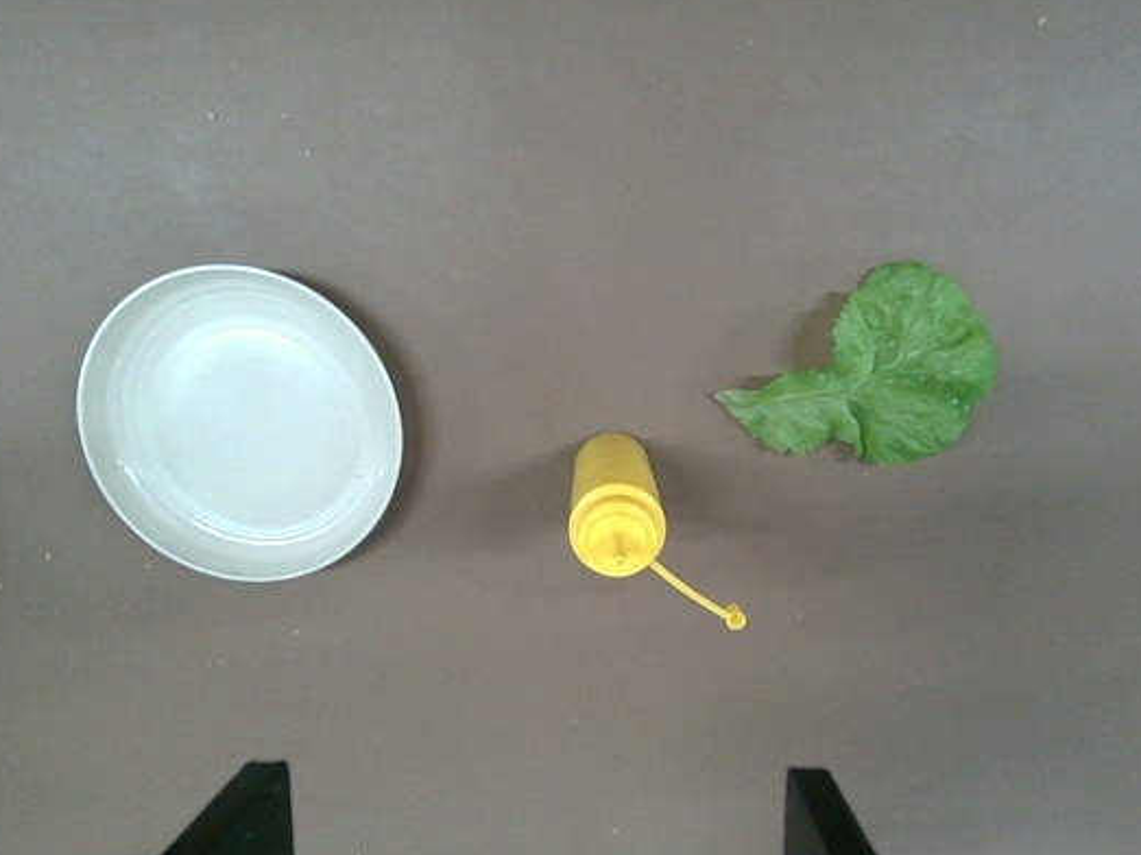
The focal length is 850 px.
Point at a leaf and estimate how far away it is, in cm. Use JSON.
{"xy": [904, 382], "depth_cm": 52.1}
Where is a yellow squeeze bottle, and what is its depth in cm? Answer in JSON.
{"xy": [618, 528], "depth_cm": 39.9}
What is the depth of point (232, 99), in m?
0.489
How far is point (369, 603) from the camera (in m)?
0.572
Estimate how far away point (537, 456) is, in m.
0.546
